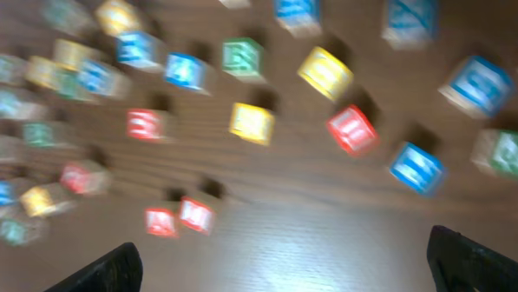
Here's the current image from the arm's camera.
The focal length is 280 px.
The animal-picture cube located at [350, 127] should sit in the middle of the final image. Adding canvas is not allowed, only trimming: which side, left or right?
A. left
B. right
A
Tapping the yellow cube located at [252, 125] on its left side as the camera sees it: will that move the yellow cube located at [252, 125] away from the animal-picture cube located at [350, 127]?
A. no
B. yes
A
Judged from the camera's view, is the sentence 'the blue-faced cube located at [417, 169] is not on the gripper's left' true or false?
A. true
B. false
A
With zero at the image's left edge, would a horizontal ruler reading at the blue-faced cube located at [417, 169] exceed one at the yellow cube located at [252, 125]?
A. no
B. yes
B
